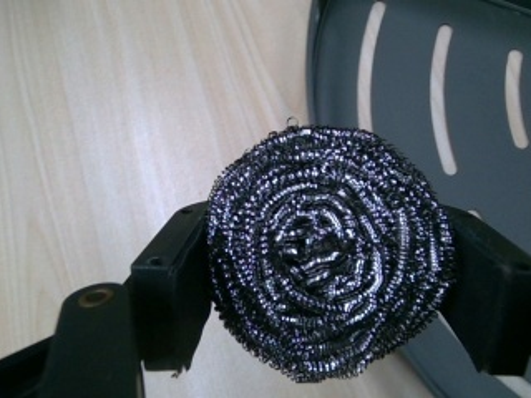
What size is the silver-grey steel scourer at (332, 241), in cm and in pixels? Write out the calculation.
Physical size ≈ 5.3 cm
Endpoints: (224, 319), (423, 177)
Size in the image = √((423 - 224)² + (319 - 177)²) = 244 px
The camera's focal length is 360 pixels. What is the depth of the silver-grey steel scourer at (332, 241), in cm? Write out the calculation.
Depth = focal length × physical size / size in the image = 360 × 5.3 / 244 = 7.8 cm
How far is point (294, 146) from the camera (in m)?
0.078
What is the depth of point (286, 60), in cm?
21.2
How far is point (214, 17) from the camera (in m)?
0.220
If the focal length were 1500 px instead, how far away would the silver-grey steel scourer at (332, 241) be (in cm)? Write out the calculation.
Depth = focal length × physical size / size in the image = 1500 × 5.3 / 244 = 32.6 cm
